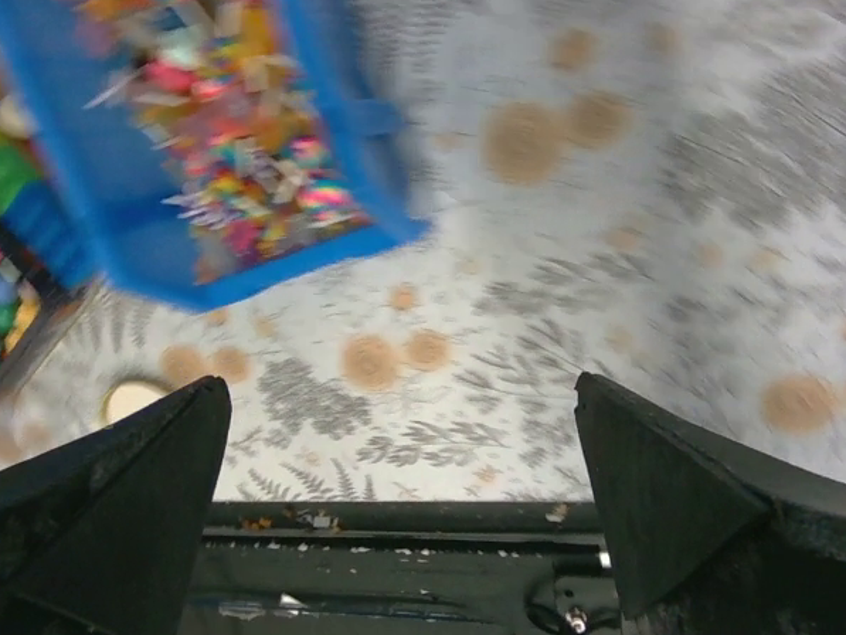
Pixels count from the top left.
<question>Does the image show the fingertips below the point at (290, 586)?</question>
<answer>No</answer>
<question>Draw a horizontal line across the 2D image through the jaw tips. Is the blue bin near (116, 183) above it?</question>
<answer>Yes</answer>
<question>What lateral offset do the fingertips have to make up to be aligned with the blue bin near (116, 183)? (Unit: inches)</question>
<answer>Left 6.0 inches</answer>
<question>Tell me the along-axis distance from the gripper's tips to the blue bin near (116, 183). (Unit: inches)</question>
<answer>7.1 inches</answer>
